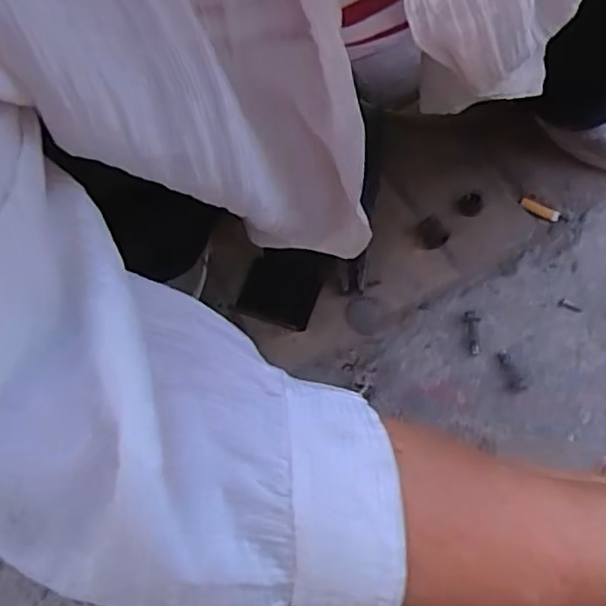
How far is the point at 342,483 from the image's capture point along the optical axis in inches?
7.00

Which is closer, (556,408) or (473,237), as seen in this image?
(556,408)

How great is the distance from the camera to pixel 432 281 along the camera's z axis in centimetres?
56.7

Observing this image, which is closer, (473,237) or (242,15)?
(242,15)

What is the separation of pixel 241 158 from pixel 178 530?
12.9 centimetres

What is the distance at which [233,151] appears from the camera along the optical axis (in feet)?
0.721

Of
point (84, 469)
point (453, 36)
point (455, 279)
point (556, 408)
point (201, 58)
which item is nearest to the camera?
point (84, 469)

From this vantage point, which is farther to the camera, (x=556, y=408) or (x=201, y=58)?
(x=556, y=408)

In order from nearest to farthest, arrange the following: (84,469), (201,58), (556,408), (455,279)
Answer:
(84,469)
(201,58)
(556,408)
(455,279)

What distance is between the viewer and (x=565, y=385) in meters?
0.512

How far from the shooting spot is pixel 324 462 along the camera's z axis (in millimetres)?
181

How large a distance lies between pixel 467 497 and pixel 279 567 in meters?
0.059

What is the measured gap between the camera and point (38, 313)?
0.578 feet

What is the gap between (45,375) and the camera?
17.2cm

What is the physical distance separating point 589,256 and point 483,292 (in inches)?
4.05

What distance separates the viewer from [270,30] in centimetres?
20.7

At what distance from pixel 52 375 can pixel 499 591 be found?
13.9cm

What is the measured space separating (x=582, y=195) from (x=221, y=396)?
0.521 m

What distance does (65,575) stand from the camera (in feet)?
0.594

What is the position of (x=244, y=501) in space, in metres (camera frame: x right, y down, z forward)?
(-0.016, 0.055, 0.171)

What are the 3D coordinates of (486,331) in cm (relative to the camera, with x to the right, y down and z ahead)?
(15.8, 2.4, 53.2)

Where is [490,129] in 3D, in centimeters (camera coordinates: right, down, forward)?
(19.8, -18.3, 65.3)

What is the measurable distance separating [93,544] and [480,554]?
0.108 meters
